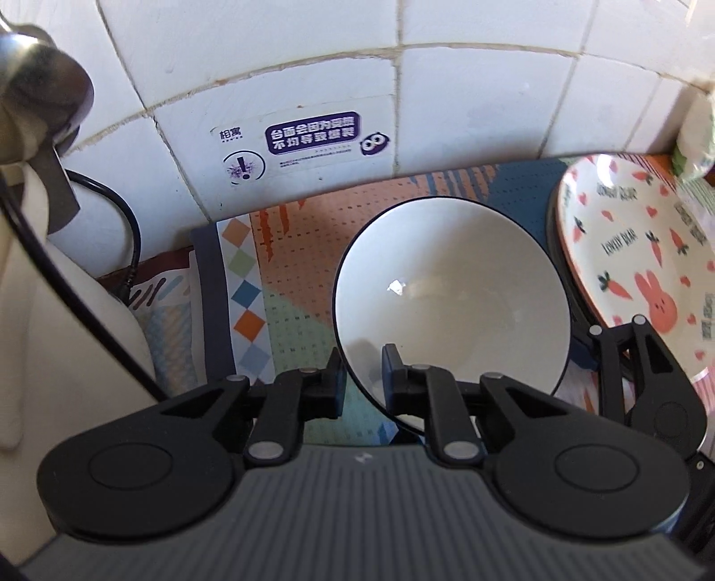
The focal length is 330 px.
The camera sees the patterned mat at (286, 277) at a depth of 23.0 cm.
From the lens, the spot at (110, 414) is about 11.8 cm away.
The front-to-back separation from the spot at (245, 102) back to the white tiled wall at (469, 111) is 4.7 cm.
The carrot-and-rabbit plate at (639, 264) has a depth from the camera of 20.1 cm.
From where the picture was taken, the spot at (569, 64) is about 18.1 cm away.
The spot at (337, 101) sits 18.7 cm from the camera.
The camera is separated from the spot at (260, 323) by 21.3 cm.
The spot at (200, 304) has a depth from the camera of 22.3 cm.
